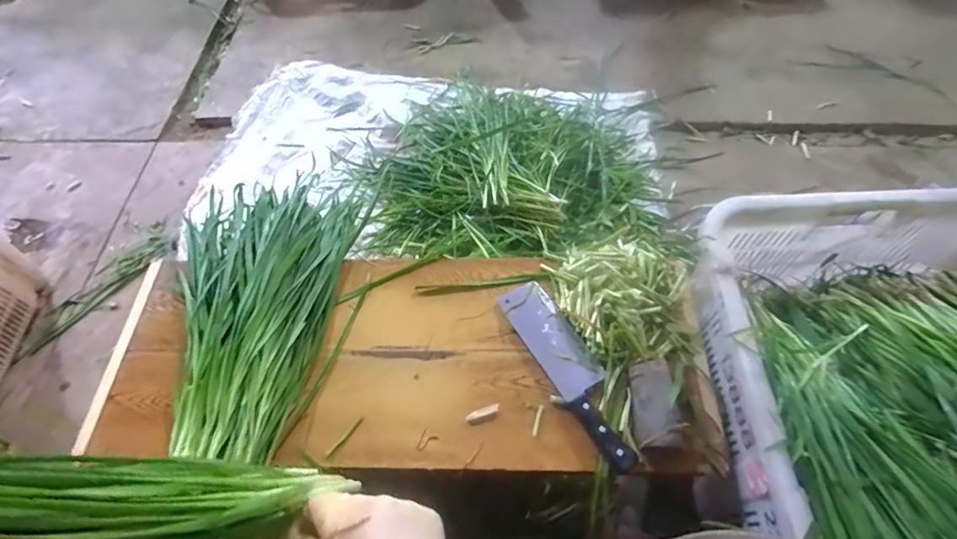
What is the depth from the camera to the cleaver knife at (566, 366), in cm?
63.4
